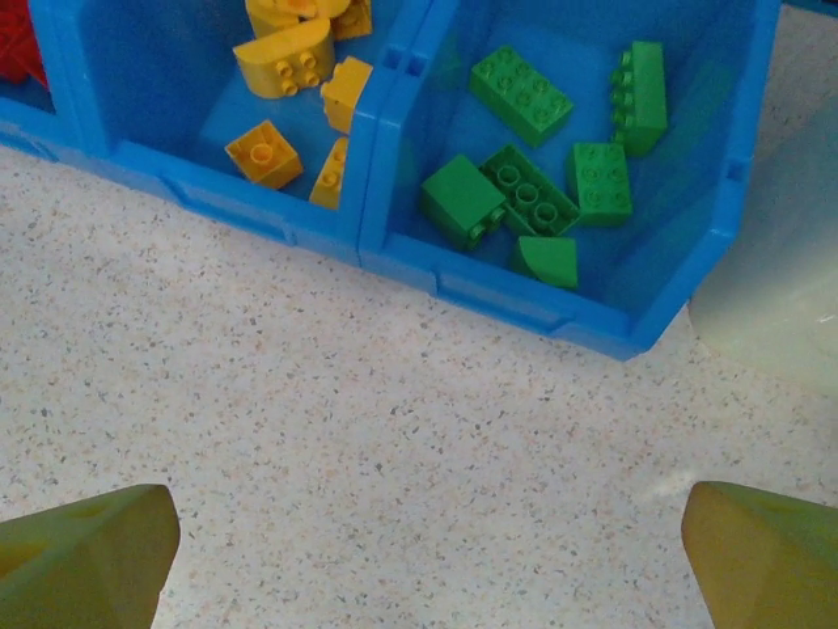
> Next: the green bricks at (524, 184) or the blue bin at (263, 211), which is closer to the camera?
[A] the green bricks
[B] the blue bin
[B] the blue bin
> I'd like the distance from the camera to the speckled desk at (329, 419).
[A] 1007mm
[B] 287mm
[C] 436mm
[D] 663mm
[B] 287mm
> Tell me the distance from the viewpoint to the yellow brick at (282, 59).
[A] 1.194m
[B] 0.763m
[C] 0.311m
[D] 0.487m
[C] 0.311m
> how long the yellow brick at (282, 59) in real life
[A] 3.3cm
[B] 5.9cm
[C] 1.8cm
[B] 5.9cm
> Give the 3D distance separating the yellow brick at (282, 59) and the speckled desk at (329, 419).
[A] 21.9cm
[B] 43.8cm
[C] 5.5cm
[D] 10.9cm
[A] 21.9cm
